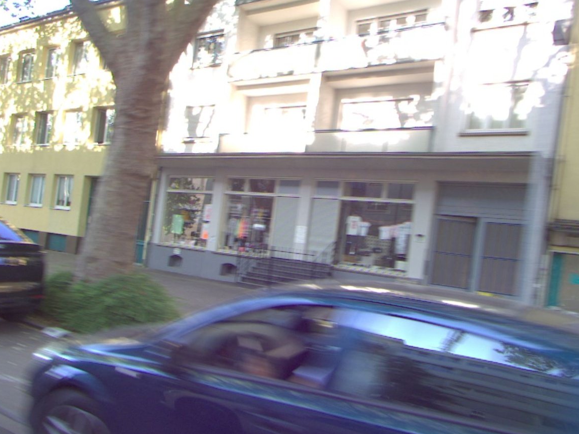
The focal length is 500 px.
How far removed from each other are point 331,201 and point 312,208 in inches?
31.4

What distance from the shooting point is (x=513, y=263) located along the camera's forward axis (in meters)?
14.4

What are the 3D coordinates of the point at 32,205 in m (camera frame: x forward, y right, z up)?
(28.28, -14.57, 0.58)

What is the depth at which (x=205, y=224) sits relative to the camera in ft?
68.9

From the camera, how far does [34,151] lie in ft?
92.7

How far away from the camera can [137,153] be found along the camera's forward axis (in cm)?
807

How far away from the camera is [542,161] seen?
20.4ft

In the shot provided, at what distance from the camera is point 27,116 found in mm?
29142

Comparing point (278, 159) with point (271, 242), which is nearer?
point (278, 159)

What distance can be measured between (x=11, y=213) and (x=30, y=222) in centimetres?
206

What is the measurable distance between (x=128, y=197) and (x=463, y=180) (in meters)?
10.7

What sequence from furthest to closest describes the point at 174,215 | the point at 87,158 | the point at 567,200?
the point at 87,158 → the point at 174,215 → the point at 567,200

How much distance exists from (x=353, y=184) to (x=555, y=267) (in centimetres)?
840

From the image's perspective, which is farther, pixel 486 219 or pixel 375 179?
pixel 375 179

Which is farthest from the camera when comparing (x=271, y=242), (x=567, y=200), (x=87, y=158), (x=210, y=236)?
(x=87, y=158)

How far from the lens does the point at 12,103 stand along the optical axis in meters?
30.1

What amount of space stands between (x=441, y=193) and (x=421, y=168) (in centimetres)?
101

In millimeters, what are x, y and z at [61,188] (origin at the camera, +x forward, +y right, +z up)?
(27222, -12428, 1446)

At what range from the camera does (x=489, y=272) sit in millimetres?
14696

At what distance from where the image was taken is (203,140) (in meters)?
21.8

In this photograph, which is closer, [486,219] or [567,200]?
[567,200]

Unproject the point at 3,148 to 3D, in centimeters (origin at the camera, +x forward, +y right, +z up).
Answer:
(3018, -1717, 393)

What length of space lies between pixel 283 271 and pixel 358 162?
14.7 feet
